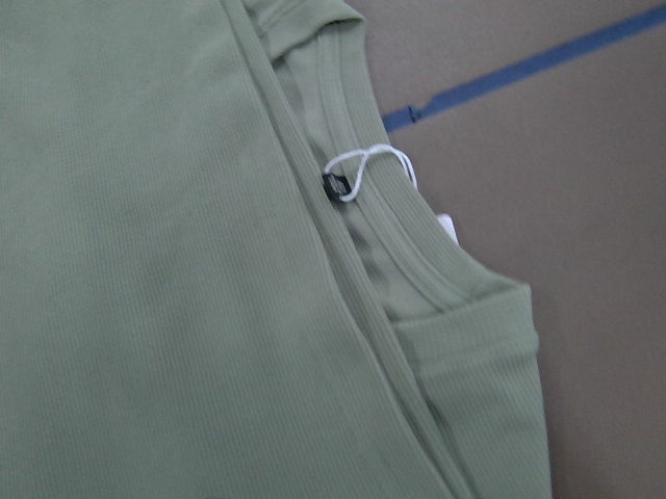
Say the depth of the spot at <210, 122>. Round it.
25 centimeters from the camera.
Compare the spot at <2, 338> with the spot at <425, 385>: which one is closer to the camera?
That's the spot at <425, 385>.
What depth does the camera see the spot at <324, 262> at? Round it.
21 centimeters, roughly.
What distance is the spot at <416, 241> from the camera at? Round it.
The spot at <416, 241> sits about 21 centimeters away.
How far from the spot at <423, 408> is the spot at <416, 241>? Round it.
Looks like 7 centimeters.
